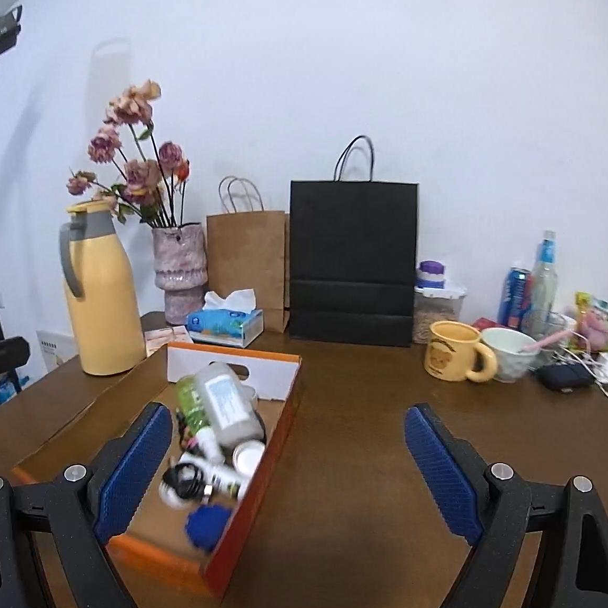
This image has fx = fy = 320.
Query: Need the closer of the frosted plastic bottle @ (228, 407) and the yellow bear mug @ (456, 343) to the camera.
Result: Pretty sure it's the frosted plastic bottle.
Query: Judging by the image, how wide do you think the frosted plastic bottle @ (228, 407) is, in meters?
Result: 0.04 m
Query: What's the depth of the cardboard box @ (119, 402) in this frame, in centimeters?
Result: Around 38 cm.
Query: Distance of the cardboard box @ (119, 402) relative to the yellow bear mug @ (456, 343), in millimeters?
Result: Around 504 mm, point to point.
